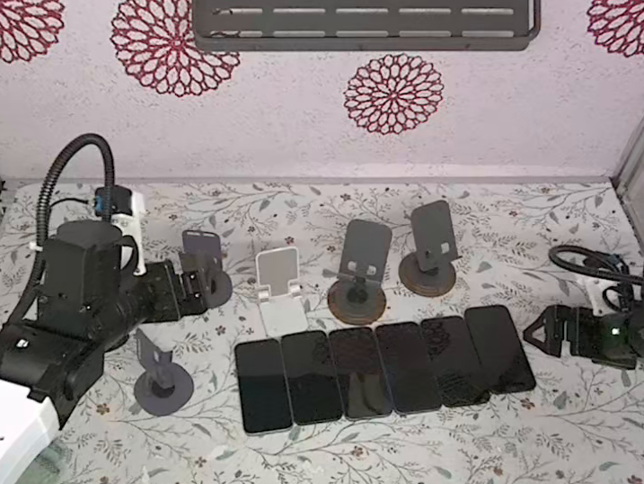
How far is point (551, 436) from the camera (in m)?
0.928
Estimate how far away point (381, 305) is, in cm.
106.5
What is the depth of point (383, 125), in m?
1.207
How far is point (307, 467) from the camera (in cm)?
90.1
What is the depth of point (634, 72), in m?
1.118
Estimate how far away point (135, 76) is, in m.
1.109
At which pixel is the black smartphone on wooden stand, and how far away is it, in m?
(313, 383), 0.990 m
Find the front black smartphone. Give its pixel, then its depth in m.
(406, 354), 1.009 m
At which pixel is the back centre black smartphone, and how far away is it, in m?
(269, 409), 0.948 m
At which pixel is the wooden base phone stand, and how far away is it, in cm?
(357, 297), 106.1 cm
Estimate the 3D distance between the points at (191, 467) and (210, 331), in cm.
21.8
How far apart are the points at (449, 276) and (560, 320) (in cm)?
24.5
